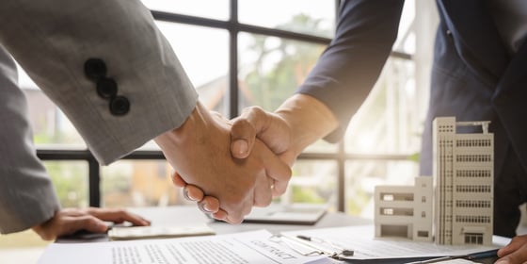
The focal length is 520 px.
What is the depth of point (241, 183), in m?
0.797
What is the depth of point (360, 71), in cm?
88.1
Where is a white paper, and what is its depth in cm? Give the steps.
Location: (383, 244)
Edges: (281, 233), (502, 246)
Size in pixels = sqrt((502 - 281)^2 + (246 - 233)^2) = 221 px
True size: about 29.1 cm
Distance = focal length * true size / size in pixels = 520 * 29.1 / 221 = 68.5 cm
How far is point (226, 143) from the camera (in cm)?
77.9
